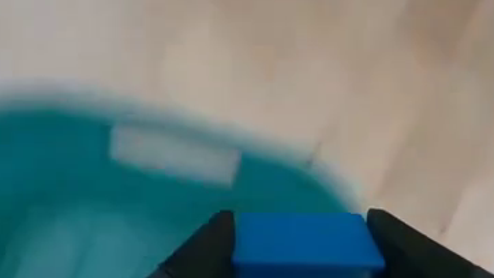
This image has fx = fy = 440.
What distance is the dark blue block at 309,245 from the camera at?
A: 8.9 cm
B: 4.5 cm
A: 8.9 cm
